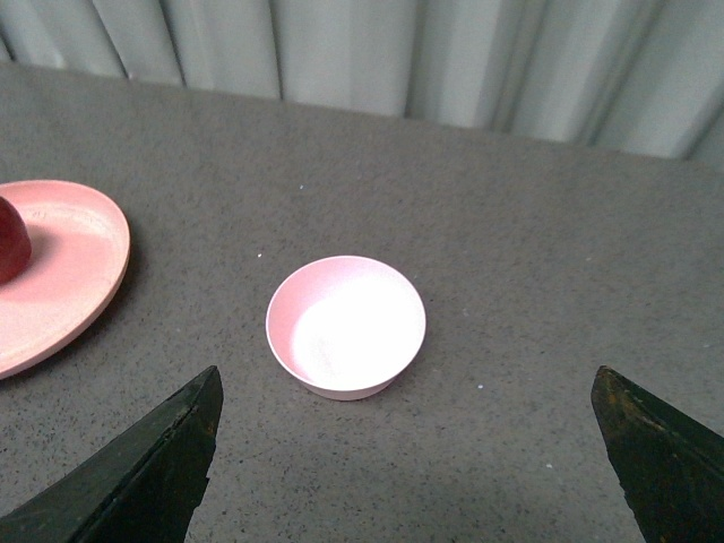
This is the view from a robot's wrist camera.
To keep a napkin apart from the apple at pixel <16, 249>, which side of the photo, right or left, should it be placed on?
right
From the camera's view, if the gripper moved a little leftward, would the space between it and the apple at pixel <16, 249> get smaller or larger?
smaller
